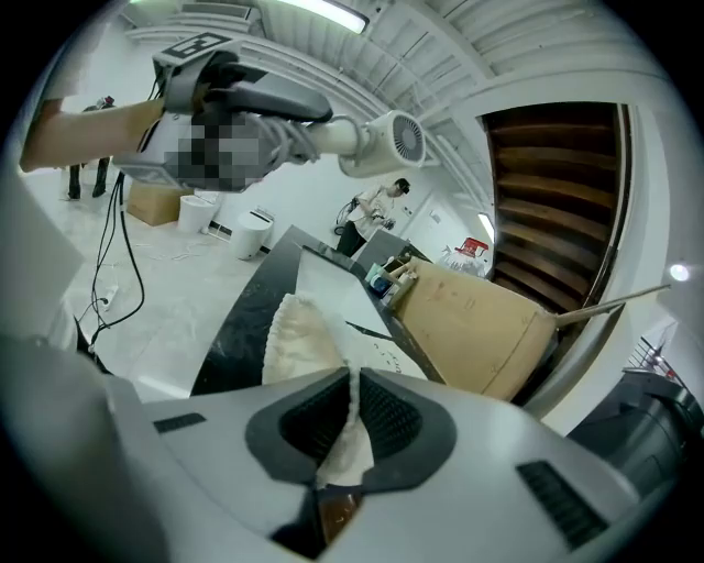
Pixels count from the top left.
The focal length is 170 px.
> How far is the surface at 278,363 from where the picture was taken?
I'd estimate 157 millimeters.
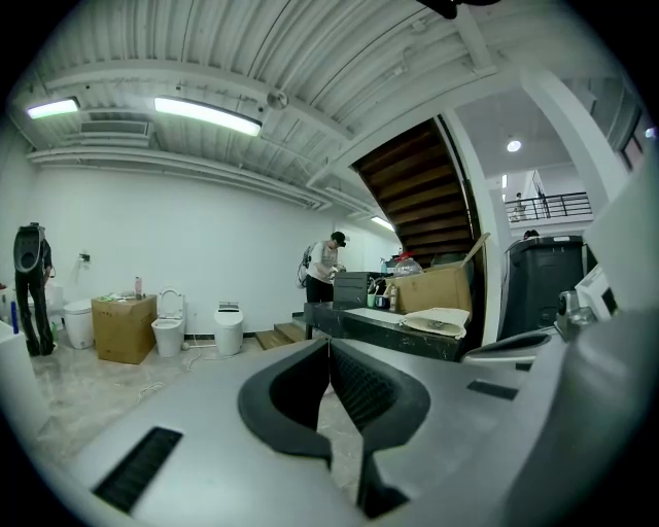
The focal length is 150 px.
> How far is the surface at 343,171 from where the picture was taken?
I'd estimate 2162 millimeters.
